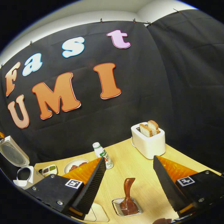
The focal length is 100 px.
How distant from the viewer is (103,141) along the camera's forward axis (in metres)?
0.78

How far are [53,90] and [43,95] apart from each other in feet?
0.31

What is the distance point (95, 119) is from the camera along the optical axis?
73.3 centimetres

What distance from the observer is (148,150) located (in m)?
0.41

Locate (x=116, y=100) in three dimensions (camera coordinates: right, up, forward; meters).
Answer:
(0.028, 0.094, 0.738)

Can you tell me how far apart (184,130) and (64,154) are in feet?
3.62

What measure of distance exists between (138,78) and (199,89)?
48.9 centimetres

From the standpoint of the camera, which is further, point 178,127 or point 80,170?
point 178,127

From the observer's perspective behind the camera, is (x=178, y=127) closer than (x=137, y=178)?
No

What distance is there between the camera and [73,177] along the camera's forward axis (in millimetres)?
78

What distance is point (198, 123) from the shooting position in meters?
0.55

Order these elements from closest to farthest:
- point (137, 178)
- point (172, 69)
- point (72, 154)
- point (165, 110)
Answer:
point (137, 178)
point (172, 69)
point (72, 154)
point (165, 110)

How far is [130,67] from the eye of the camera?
70.2cm

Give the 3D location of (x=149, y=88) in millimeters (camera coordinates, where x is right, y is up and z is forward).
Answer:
(312, 227, 766)

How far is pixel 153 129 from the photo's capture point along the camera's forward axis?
420 mm

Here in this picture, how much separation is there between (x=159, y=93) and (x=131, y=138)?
50.4 cm

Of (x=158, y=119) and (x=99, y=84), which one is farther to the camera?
(x=158, y=119)

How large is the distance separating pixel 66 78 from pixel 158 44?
2.934ft

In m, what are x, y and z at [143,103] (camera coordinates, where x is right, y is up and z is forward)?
(0.262, 0.082, 0.784)

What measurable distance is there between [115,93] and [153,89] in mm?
341

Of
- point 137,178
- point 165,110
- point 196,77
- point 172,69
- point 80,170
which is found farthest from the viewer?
point 165,110

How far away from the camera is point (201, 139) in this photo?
525 millimetres

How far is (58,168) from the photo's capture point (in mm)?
536
